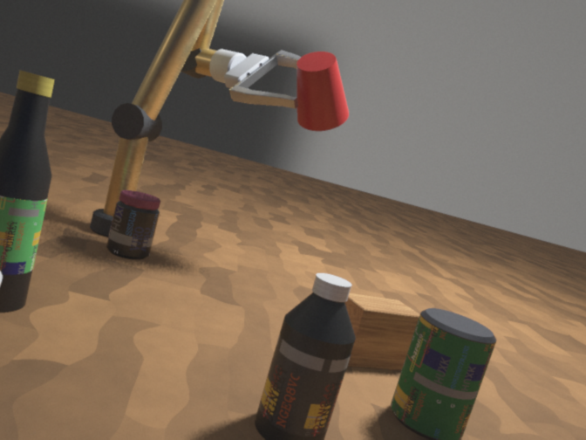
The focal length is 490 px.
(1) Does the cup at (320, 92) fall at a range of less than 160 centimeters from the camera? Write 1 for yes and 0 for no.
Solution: 1
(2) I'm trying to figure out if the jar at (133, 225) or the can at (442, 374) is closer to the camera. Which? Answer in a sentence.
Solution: It looks like the can is nearer.
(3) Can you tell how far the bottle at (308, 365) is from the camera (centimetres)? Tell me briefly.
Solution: Around 38.2 centimeters.
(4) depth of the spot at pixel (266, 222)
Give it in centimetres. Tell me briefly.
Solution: 147.0 centimeters or so.
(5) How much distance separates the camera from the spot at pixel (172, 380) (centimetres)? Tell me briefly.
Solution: About 44.7 centimeters.
